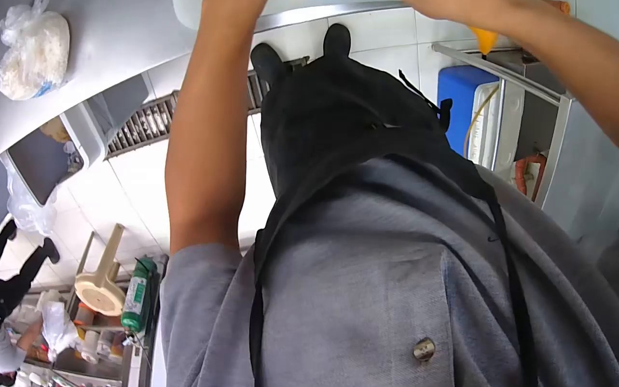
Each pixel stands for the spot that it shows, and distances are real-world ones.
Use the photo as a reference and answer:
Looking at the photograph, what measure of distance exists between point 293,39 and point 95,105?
79.3 centimetres

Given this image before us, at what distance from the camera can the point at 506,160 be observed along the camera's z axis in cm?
119.5

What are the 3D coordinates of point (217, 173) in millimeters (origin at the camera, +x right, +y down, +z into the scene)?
(-77, -16, 239)

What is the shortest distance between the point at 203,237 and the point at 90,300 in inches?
64.11

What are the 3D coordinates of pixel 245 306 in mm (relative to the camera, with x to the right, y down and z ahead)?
(-48, 85, 208)

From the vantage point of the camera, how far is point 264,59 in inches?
43.97

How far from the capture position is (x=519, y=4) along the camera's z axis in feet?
0.451

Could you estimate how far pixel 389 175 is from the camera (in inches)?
10.01

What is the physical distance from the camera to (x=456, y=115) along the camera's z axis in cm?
121.2

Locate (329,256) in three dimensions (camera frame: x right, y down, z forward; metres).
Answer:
(0.014, 0.045, 0.207)

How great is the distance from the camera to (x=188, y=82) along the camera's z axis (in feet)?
0.687

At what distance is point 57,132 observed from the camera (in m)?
0.627

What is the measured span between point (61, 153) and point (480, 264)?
0.994 meters

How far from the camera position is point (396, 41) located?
3.764 feet

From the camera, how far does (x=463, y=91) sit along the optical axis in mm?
1145
